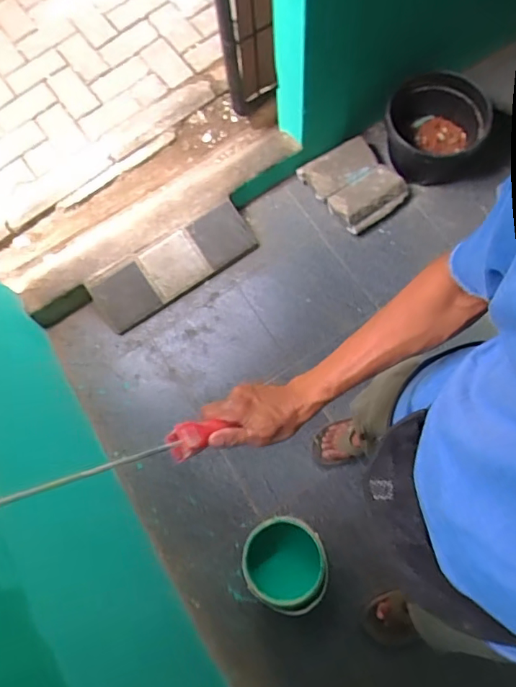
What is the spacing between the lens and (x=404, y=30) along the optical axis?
1.432m

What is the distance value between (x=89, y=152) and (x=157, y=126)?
0.789 feet

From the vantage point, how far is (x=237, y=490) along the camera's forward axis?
4.529 feet

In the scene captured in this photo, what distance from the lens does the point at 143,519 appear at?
1.367 meters

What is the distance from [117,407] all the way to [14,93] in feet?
3.873

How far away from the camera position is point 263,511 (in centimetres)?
137.2

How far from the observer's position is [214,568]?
1328 mm

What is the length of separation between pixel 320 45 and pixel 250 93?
0.394m

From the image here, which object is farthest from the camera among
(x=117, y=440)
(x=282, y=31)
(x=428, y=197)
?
(x=428, y=197)

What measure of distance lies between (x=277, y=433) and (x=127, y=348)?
1.052 metres

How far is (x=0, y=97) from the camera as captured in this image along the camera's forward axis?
176.2 centimetres

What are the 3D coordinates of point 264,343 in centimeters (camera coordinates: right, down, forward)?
(2.0, -0.1, 150.3)

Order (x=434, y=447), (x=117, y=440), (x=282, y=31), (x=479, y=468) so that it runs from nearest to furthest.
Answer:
1. (x=479, y=468)
2. (x=434, y=447)
3. (x=282, y=31)
4. (x=117, y=440)

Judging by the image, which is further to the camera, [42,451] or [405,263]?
[405,263]

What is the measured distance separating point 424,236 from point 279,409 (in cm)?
118.1

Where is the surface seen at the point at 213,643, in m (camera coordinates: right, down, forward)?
(-0.108, 0.729, 1.227)

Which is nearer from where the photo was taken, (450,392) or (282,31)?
(450,392)

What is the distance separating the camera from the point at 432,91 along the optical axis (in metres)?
1.530

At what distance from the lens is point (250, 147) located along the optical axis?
1.672 m

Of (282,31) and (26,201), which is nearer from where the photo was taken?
(282,31)

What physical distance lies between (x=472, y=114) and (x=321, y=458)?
3.734ft

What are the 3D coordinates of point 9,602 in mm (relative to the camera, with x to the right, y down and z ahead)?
(-337, 352, 686)

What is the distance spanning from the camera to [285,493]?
54.13 inches
